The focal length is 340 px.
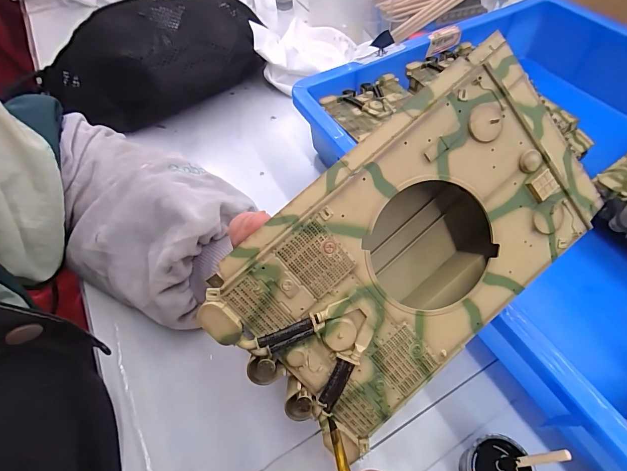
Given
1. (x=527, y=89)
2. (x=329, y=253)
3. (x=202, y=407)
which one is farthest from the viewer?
(x=202, y=407)

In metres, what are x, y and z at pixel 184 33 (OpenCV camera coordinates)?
(-0.135, -0.214, 0.380)

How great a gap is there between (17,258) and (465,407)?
326mm

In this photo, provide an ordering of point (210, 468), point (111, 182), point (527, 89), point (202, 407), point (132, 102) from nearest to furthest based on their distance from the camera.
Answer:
point (527, 89), point (210, 468), point (202, 407), point (111, 182), point (132, 102)

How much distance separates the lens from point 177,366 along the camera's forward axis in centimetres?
26.3

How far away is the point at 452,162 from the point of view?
0.138 metres

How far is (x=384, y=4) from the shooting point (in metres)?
0.477

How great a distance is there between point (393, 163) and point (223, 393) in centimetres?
20.9

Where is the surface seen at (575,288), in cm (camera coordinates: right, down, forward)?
(21.5, 4.3, 26.3)

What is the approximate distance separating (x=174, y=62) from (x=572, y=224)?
38.8 centimetres

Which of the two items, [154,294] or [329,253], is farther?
[154,294]

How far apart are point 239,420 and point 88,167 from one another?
0.223 m

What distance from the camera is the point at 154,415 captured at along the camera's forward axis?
24.6 centimetres

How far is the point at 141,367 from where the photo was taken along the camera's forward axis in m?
0.263

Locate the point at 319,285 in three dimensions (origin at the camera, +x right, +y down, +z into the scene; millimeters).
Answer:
(3, 20, 136)

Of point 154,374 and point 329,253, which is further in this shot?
point 154,374

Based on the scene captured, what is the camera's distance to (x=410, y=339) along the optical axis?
0.467ft

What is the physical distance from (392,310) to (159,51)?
0.379m

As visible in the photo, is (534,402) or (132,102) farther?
(132,102)

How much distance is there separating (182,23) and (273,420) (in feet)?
1.315

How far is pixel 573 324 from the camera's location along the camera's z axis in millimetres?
249

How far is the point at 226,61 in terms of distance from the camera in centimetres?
38.2

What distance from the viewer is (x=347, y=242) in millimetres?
136
